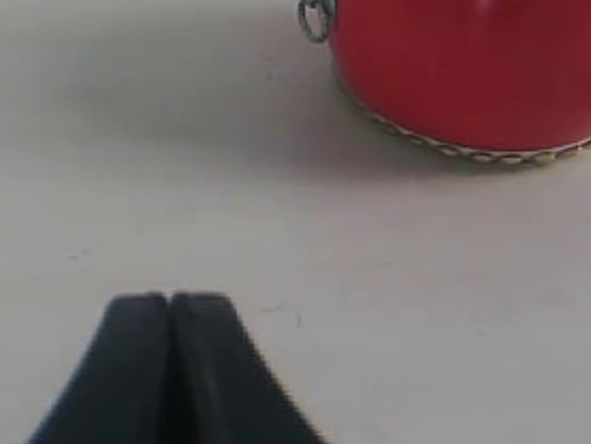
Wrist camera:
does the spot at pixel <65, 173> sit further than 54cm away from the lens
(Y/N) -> N
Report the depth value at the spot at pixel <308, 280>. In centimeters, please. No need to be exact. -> 38cm
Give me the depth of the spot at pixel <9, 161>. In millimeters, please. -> 406mm
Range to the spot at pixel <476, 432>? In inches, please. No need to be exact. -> 13in
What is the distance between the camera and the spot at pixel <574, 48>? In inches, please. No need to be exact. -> 15in
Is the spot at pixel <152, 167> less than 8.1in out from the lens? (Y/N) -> N
